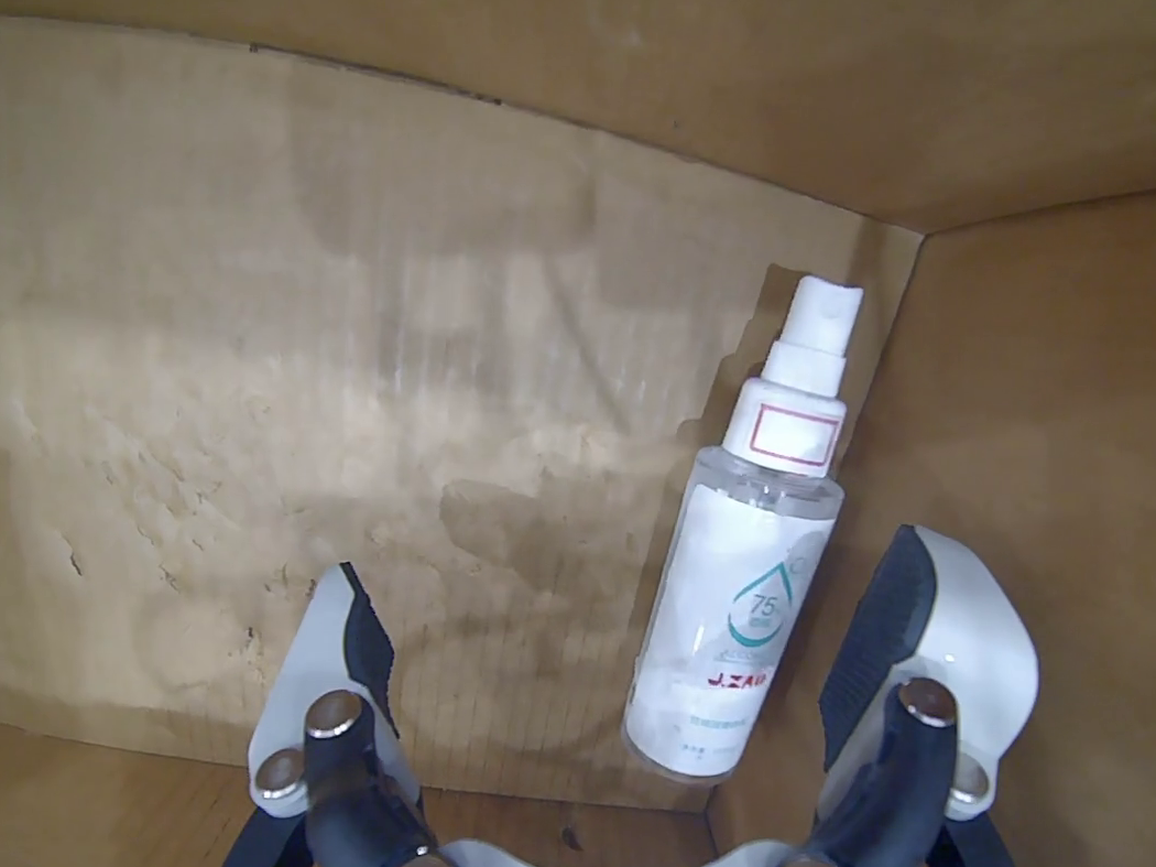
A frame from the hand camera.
Q1. Not the length, the width: how wide is the bottle?
A1. About 4 cm.

Q2. What is the real-world size of the bottle at its longest?
A2. 14 cm, roughly.

